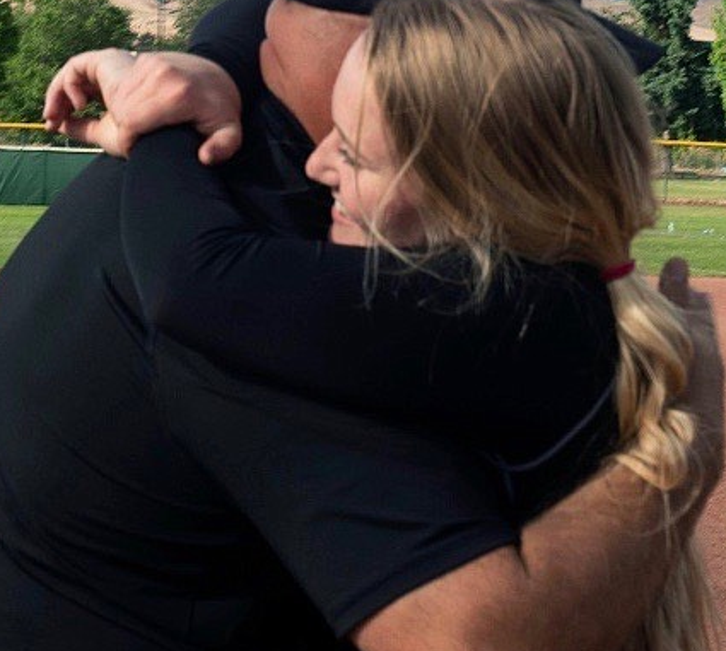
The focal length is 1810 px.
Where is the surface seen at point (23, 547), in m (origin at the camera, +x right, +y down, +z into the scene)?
(-0.29, 0.19, 1.56)

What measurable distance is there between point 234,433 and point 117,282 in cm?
18

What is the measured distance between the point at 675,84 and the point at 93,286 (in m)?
58.2

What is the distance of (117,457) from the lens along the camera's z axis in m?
1.47

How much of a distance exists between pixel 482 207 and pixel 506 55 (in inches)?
4.7

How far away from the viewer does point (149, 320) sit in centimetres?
143

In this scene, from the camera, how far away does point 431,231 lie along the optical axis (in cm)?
143

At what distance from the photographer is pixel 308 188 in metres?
1.62

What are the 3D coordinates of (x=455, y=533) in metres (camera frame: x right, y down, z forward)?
(0.07, 0.16, 1.36)

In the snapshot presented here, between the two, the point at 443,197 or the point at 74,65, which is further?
the point at 74,65

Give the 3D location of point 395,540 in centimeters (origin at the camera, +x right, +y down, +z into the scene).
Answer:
(2, 16, 137)

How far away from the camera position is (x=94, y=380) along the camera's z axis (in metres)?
1.48

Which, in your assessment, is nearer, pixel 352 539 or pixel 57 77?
pixel 352 539

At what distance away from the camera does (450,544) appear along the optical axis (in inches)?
53.4

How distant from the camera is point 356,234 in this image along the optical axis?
149 cm

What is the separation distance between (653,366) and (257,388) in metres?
0.33

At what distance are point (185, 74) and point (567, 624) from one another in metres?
0.60

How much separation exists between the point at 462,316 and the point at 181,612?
0.36 m

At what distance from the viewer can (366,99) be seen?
144cm

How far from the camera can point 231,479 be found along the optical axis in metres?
1.42
